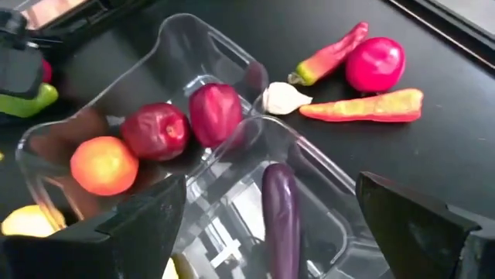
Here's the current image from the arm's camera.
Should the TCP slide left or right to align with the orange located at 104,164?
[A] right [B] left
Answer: B
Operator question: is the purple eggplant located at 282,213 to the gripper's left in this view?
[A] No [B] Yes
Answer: A
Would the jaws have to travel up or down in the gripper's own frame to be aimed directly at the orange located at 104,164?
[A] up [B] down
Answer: B
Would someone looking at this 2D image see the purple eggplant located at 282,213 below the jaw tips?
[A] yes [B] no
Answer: A
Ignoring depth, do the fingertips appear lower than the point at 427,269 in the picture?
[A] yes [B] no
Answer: B
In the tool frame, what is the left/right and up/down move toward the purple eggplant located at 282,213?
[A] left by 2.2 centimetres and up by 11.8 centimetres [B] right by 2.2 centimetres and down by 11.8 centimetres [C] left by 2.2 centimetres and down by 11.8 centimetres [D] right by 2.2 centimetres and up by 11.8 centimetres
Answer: B
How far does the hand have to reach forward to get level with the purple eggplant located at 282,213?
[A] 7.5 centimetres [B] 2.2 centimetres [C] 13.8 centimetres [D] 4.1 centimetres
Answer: C
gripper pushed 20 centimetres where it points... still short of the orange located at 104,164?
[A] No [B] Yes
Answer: A
